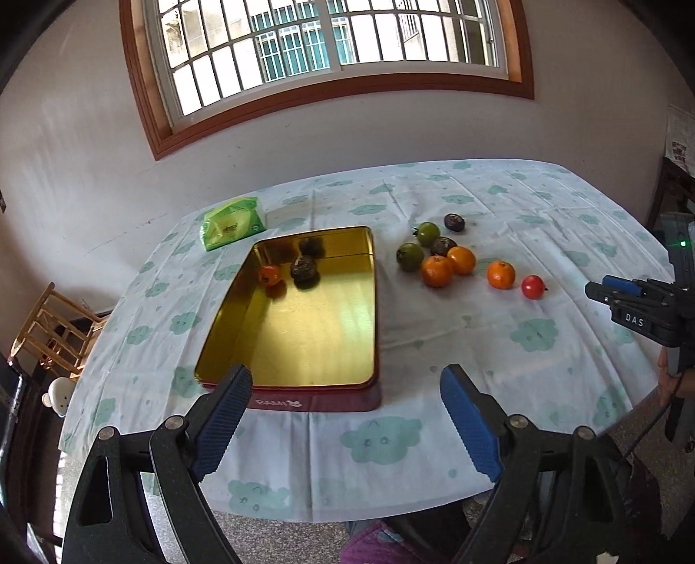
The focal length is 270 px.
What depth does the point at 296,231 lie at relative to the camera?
487mm

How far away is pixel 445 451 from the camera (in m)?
0.182

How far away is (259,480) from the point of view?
0.609ft

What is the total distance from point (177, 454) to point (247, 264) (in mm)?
325

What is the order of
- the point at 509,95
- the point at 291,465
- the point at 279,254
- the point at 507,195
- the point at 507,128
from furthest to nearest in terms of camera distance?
the point at 507,128 → the point at 509,95 → the point at 507,195 → the point at 279,254 → the point at 291,465

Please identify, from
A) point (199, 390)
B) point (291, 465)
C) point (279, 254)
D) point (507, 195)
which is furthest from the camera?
point (507, 195)

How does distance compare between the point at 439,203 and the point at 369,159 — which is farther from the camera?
the point at 369,159

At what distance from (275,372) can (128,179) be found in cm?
120.9

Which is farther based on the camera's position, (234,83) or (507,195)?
(234,83)

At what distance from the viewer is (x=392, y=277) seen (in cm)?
34.8

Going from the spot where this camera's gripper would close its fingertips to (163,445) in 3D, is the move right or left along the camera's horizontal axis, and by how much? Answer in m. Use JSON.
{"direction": "left", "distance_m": 0.053}

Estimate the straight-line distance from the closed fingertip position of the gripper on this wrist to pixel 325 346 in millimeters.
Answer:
158

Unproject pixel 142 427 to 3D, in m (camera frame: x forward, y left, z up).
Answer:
(0.227, 0.250, -0.164)

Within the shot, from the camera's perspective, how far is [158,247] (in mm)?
597

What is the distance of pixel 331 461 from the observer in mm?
194

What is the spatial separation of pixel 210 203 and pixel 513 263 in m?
1.065

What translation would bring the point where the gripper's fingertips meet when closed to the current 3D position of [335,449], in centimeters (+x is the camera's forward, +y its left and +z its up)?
(7.1, 0.8, -9.8)

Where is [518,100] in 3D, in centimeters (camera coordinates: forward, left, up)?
(67.6, -68.5, 77.0)

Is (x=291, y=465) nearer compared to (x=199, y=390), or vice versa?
(x=291, y=465)

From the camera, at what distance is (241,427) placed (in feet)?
0.742

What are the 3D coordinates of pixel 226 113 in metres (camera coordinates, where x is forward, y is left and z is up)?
(0.717, 0.423, 0.643)

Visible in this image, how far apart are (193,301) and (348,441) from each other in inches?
13.02

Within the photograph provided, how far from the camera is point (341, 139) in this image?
2.720ft

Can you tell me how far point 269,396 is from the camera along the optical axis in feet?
0.703

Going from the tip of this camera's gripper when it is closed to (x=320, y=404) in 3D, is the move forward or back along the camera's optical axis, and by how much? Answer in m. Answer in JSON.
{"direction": "forward", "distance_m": 0.088}

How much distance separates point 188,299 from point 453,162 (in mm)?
753

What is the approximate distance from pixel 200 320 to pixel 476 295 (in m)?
0.378
